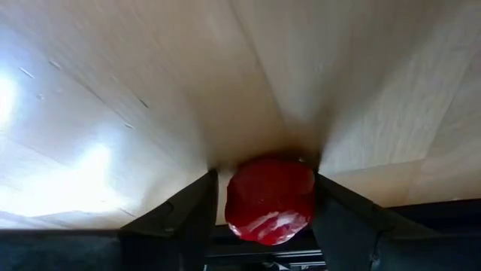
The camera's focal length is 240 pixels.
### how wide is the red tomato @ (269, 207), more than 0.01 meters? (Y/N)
Y.

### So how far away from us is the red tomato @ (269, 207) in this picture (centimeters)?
Roughly 8.5 centimeters.

